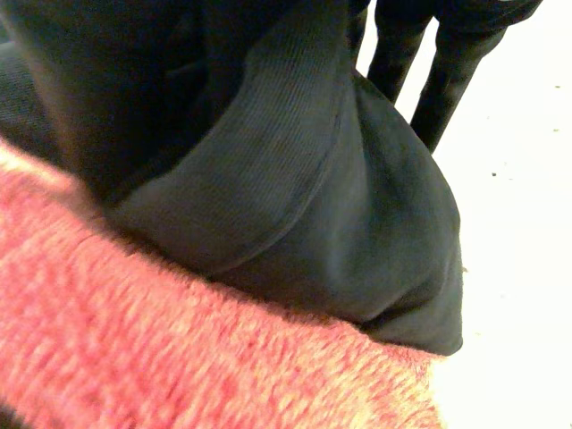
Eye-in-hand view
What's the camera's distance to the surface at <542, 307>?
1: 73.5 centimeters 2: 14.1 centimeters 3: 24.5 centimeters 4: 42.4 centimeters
4
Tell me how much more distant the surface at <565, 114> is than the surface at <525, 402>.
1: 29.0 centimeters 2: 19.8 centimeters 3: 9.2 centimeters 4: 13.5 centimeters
3
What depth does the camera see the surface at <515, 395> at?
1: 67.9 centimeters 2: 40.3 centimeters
2
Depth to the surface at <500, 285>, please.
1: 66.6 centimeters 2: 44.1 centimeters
2
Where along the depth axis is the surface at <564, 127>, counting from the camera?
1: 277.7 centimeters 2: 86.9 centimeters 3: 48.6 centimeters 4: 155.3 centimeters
3
